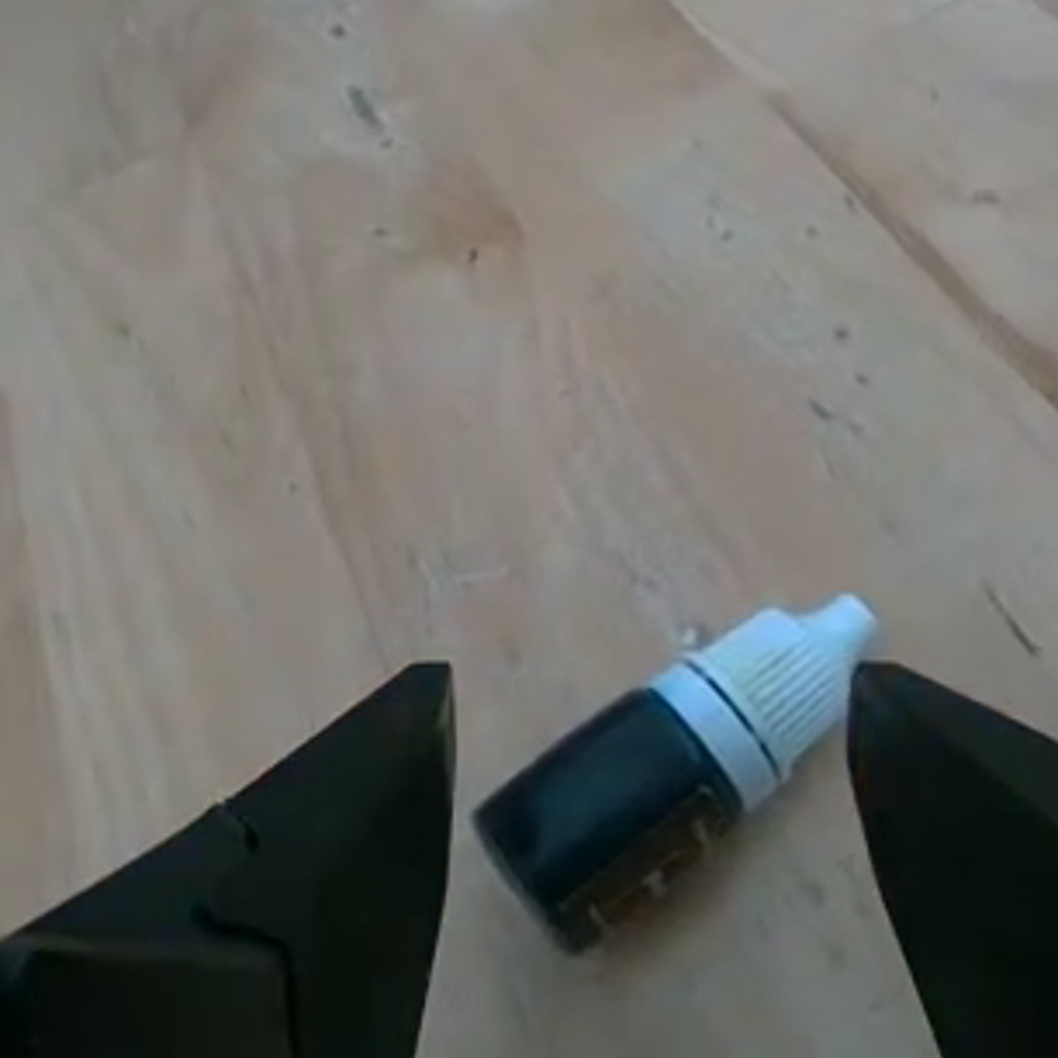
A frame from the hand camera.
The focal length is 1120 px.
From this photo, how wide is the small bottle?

1.6 centimeters

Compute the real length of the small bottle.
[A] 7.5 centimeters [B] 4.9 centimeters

B

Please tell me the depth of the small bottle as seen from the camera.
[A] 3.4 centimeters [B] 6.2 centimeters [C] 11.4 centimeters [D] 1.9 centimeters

C

